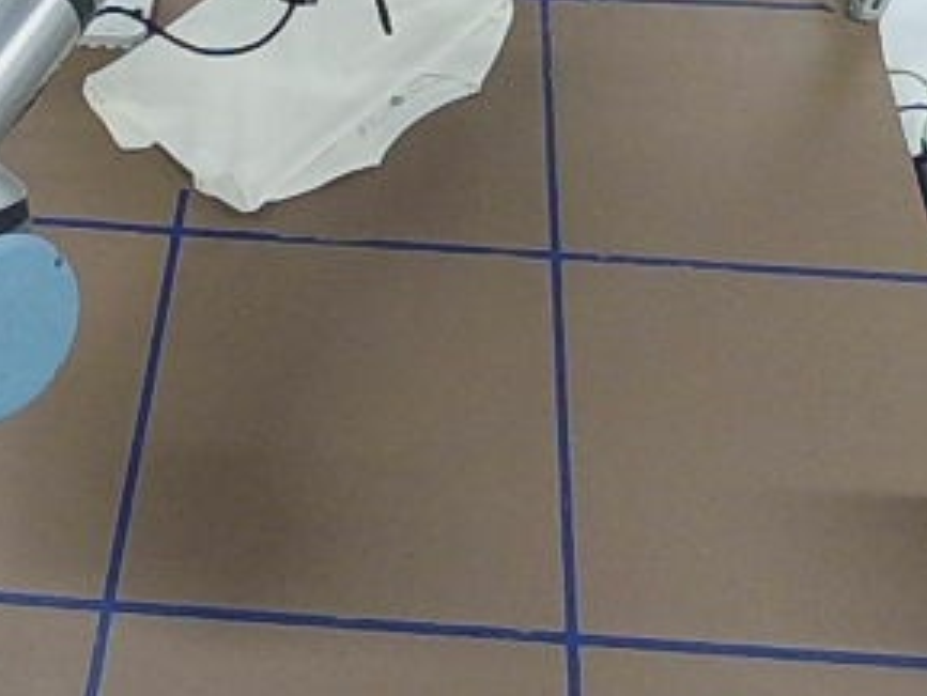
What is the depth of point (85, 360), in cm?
115.8
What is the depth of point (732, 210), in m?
1.270
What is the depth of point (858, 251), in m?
1.239
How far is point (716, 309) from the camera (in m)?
1.198
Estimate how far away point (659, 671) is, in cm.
98.9
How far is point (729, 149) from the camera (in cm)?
132.2
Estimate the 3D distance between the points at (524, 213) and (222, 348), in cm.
35.7
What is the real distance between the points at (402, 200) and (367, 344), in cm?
18.6
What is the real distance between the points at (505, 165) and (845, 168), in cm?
37.5
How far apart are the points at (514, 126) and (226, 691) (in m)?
0.693
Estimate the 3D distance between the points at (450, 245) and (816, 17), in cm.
57.5
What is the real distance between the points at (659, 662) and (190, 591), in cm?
40.2
